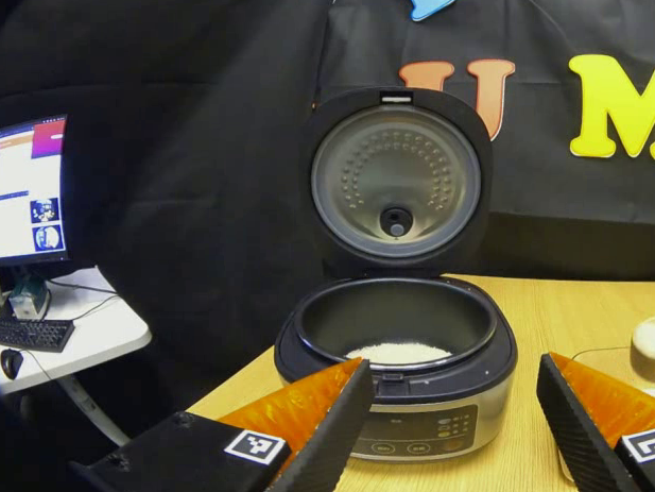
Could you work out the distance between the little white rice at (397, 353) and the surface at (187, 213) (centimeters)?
Estimated: 74.2 cm.
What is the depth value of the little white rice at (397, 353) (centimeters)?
Close to 35.6 cm.
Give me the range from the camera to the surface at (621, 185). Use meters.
0.504 m or so.
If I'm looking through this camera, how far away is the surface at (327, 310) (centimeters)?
34.2 cm or so.
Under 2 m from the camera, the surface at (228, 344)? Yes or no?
Yes.
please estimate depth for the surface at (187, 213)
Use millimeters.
About 882 mm from the camera.
